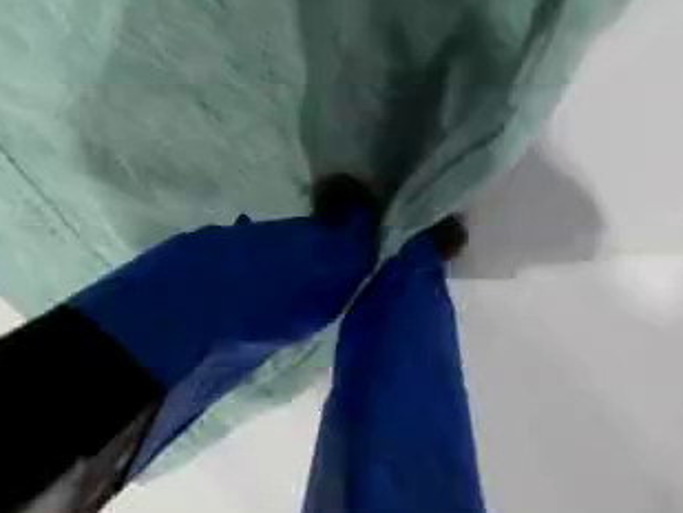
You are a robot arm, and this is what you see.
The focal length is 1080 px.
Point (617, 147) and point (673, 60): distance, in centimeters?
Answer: About 1.2 cm, straight-line.
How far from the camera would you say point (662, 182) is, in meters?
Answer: Point (662, 182) sits about 0.123 m away.
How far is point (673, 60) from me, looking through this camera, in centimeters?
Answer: I'd estimate 11.6 cm.
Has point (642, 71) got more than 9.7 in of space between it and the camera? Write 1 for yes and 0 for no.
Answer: 0
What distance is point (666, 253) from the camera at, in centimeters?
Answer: I'd say 12.7 cm.
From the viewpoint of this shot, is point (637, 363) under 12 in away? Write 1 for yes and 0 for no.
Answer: 1
